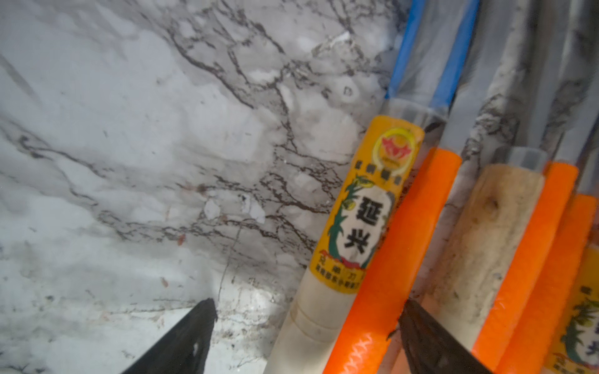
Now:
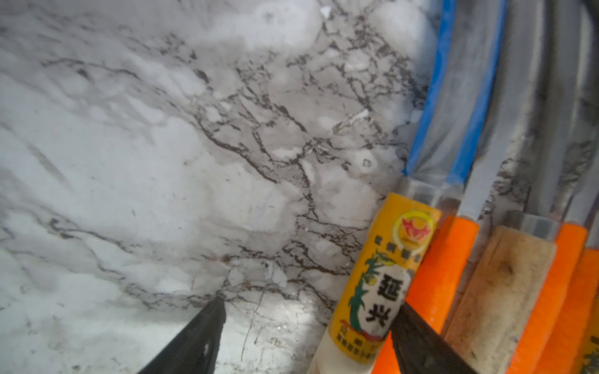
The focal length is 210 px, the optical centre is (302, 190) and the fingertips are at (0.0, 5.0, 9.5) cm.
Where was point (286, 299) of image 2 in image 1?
[264, 236]
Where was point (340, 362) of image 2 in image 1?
[319, 293]
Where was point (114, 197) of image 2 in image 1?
[85, 116]
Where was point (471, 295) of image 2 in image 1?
[455, 237]
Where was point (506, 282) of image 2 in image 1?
[491, 218]
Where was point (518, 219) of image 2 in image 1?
[505, 153]
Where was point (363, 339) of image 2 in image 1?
[342, 266]
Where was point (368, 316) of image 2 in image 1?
[347, 242]
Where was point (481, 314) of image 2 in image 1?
[465, 253]
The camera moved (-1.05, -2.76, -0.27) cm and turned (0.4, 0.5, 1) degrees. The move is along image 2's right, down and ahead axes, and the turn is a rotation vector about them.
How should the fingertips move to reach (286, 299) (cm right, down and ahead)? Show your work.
Same point in image 1: (264, 236)
Lens distortion: small, but non-square pixels can throw off triangulation
Depth by eye ≈ 10.0 cm
Right of the camera ≈ -0.7 cm
Down from the camera ≈ 4.8 cm
From the fingertips = (right, down, depth) - fingertips = (-0.7, 4.8, 10.0) - (0.0, 5.0, 9.5) = (-0.7, -0.2, 0.5) cm
Would the fingertips close on that exact spot? maybe
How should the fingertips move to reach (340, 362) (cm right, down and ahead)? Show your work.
Same point in image 1: (319, 293)
Lens distortion: small
Without the rotation = (319, 293) rotated by (-0.4, -0.5, -1) degrees = (319, 294)
Disparity in y = 294 - 362 = -68 px
Pixels from centre = 294 - 190 = 104 px
Depth = (focal length · move down - pixels from centre · move ahead) / disparity = (210 · (-2.76) - 104 · (-0.27)) / (-68) = (-579.6 - (-28.08)) / (-68) = -551.52 / (-68) = 8.1 cm
Right of the camera ≈ 1.5 cm
Down from the camera ≈ 6.2 cm
From the fingertips = (right, down, depth) - fingertips = (1.5, 6.2, 8.1) - (0.0, 5.0, 9.5) = (1.5, 1.2, -1.4) cm
Would the fingertips close on that exact spot? yes
